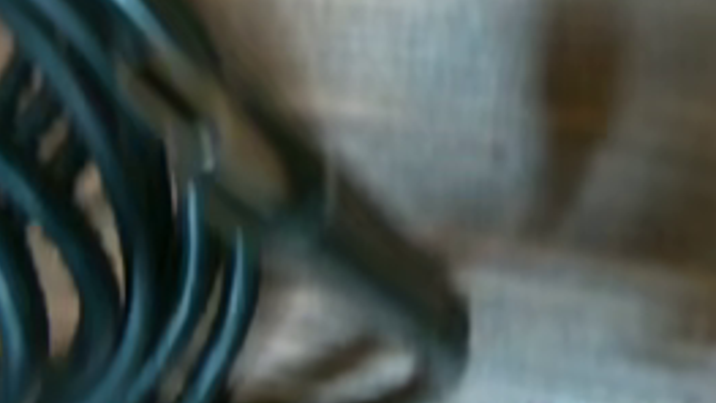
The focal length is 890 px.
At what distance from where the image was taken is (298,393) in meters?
0.136

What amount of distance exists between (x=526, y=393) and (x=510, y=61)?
4.7cm

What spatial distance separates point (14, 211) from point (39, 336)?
17 millimetres

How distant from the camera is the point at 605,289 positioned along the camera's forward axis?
4.65 inches

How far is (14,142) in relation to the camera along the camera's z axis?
10.0 cm

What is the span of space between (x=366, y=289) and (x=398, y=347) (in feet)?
0.056

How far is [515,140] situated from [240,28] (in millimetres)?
41

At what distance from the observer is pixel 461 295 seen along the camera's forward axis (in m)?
0.124

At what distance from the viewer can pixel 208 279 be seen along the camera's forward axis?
0.380 ft

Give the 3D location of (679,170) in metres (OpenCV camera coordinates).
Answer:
(0.042, -0.004, 0.112)

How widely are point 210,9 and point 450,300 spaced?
0.053m

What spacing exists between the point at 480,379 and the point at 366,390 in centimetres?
1.7

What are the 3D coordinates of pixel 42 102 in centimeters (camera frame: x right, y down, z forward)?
(-4.1, -1.3, 11.9)

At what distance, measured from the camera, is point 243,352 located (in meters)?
0.137

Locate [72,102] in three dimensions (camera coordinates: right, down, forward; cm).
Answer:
(-3.3, -1.2, 10.6)

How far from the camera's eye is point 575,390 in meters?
0.123

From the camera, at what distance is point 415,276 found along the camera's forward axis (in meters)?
0.120

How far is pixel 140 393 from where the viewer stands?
12.0 cm
